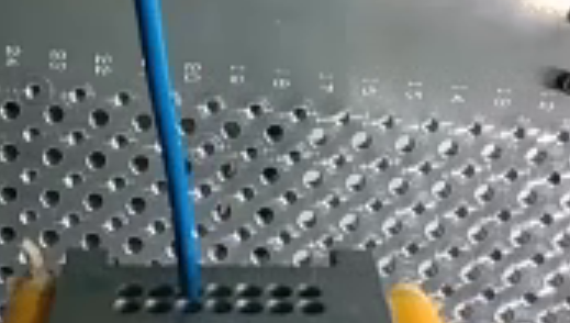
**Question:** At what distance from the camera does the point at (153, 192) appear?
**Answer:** 45.6cm

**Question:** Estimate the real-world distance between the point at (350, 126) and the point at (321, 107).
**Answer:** 1.7cm

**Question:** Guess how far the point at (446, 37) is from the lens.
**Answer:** 44.5cm

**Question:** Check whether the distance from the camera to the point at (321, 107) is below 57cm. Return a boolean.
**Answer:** True

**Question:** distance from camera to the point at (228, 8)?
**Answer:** 43.3cm

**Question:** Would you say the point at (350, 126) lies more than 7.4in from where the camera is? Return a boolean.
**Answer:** True

